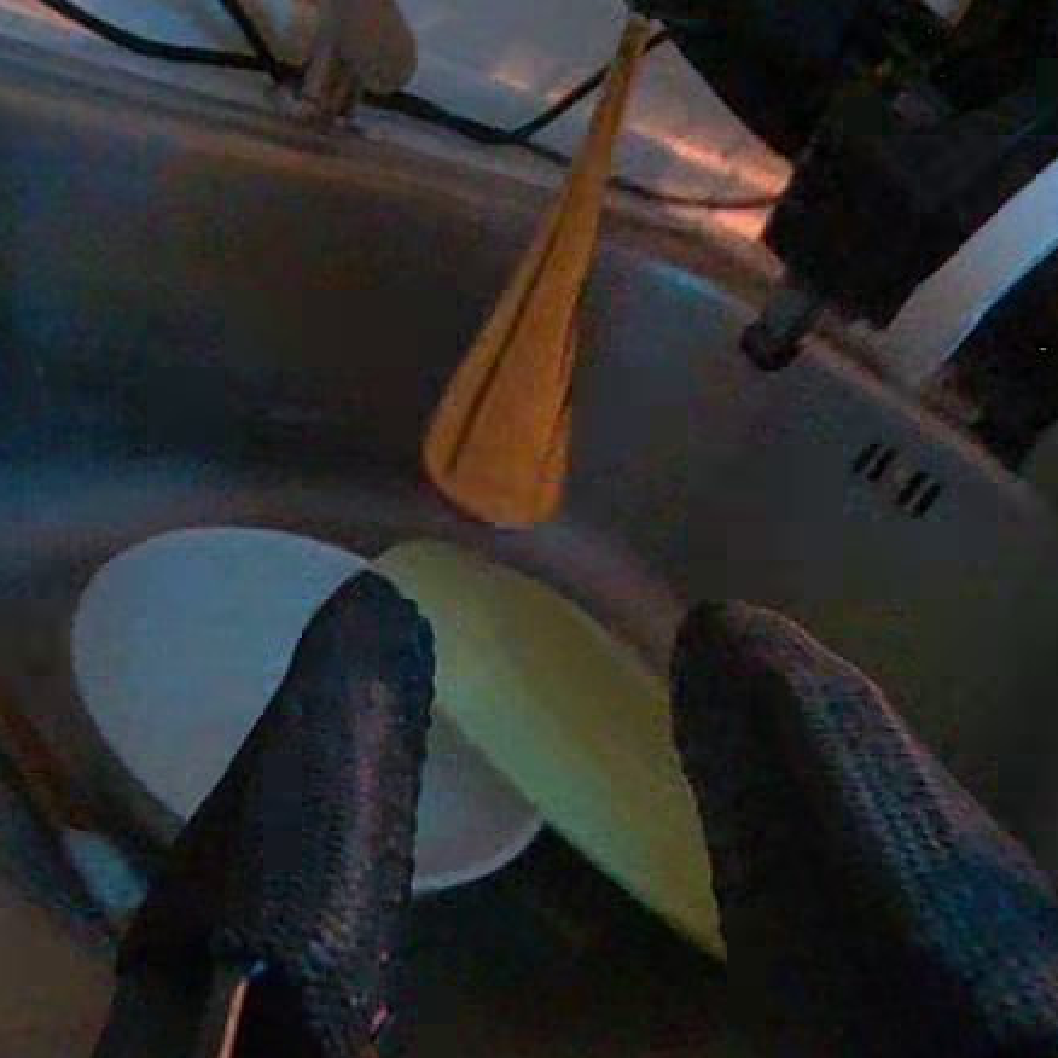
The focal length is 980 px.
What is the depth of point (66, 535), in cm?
38.0
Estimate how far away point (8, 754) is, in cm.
31.7
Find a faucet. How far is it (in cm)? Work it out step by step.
Pixel: (363, 47)
Opposite edges: (312, 50), (416, 50)
Apparent span = 416 - 312 = 104 px
Actual span: about 4.3 cm
Distance from the camera = focal length * actual span / apparent span = 980 * 4.3 / 104 = 40.5 cm
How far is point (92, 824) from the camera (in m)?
0.307
